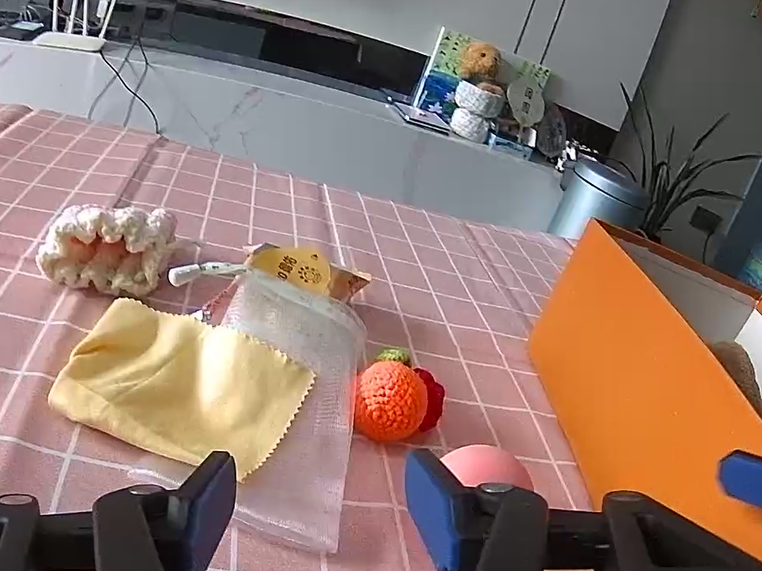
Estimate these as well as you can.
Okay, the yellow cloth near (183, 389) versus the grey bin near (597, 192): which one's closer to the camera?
yellow cloth
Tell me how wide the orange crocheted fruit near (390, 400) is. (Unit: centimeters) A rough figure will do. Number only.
4
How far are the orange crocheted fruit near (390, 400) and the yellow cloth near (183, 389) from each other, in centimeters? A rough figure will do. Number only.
10
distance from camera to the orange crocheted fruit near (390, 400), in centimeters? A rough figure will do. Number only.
29
